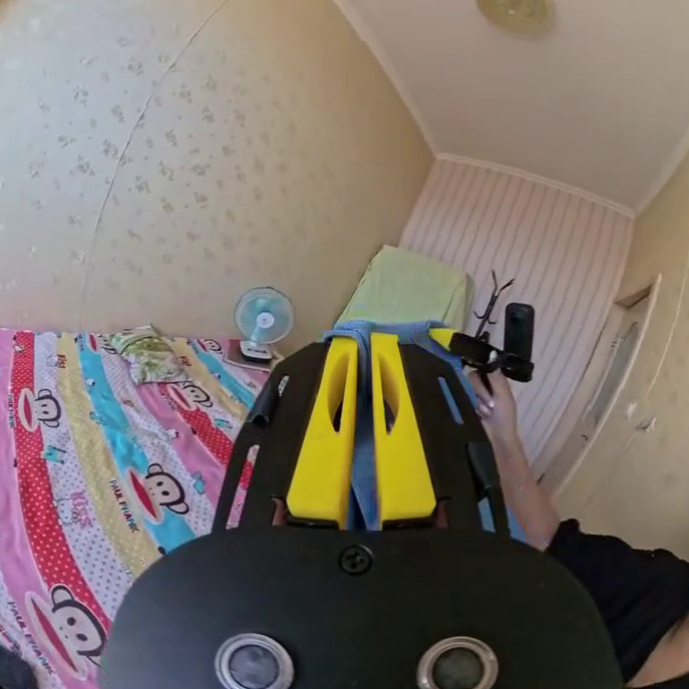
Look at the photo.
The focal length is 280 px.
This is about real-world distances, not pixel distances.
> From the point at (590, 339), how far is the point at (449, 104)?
2.25 m
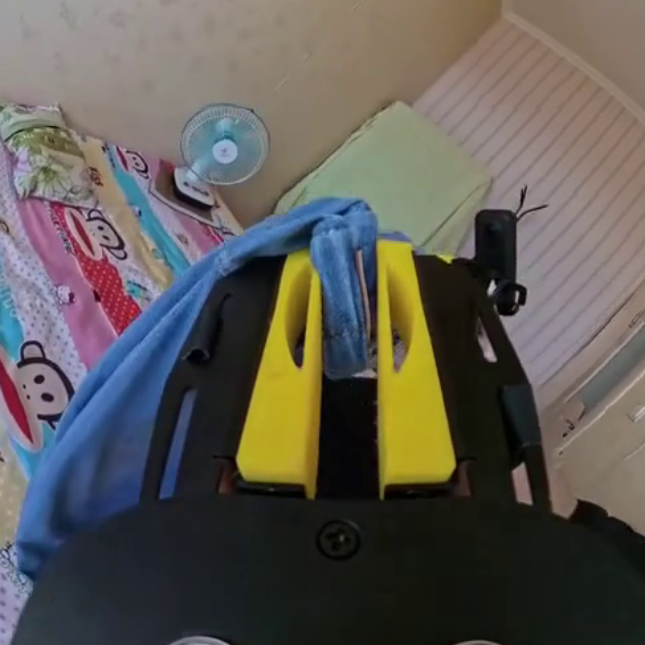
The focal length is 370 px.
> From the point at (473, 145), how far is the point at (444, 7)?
0.94 m
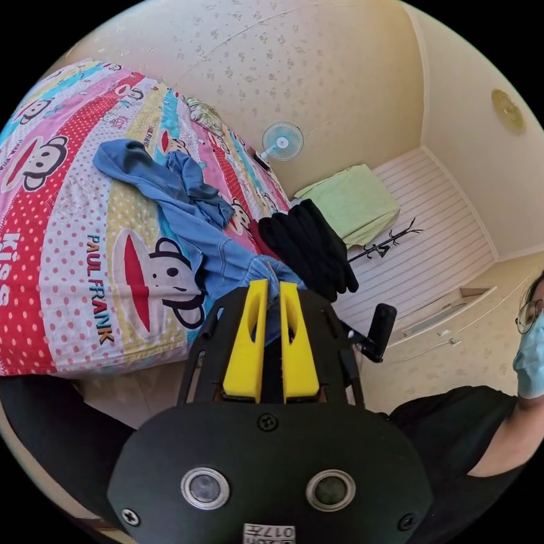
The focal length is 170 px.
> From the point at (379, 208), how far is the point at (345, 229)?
0.52 m
